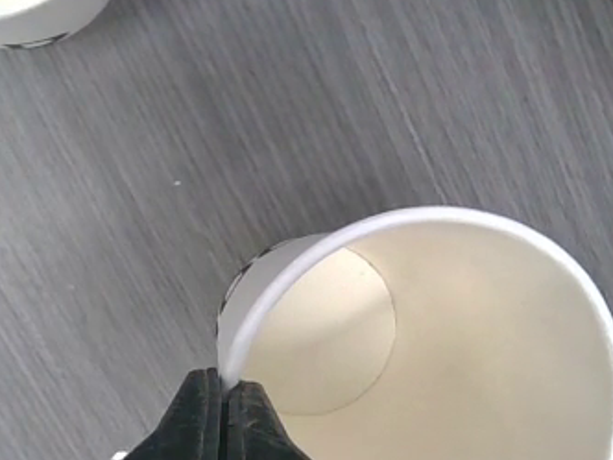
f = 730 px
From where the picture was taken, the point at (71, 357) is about 234 millimetres away.
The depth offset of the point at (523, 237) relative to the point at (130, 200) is -90 millimetres.
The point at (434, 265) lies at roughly 199 millimetres from the camera.
